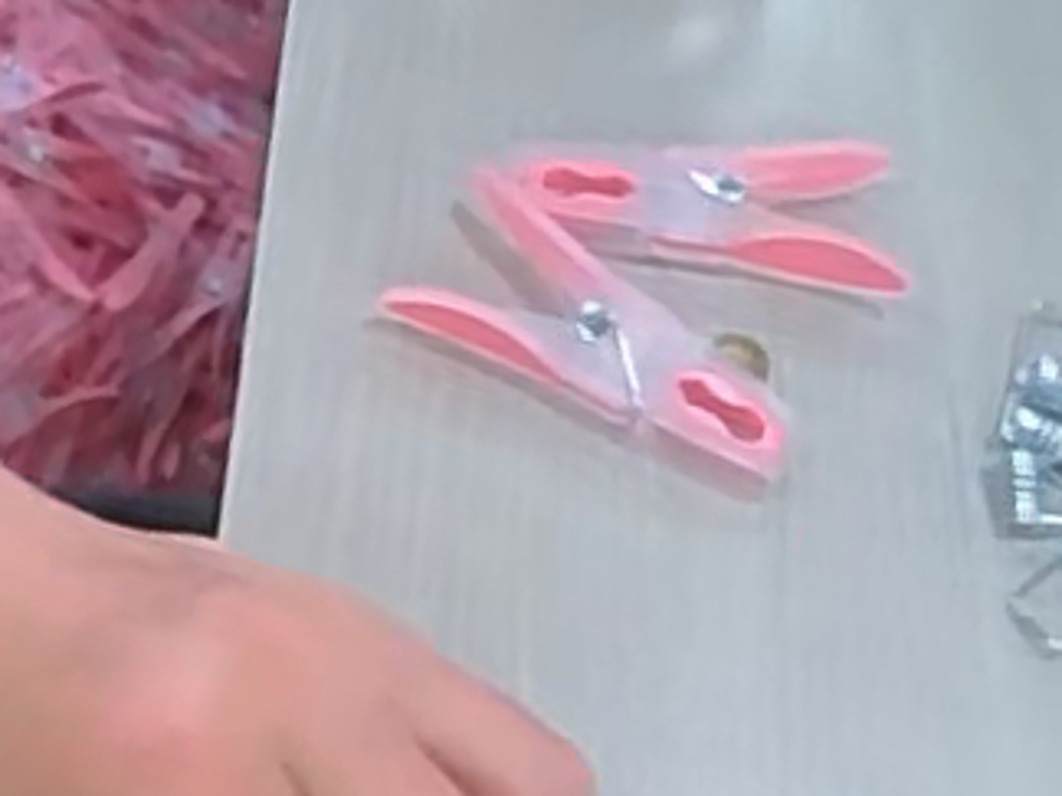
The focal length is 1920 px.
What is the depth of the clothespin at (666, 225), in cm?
39.1
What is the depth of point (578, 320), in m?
0.362
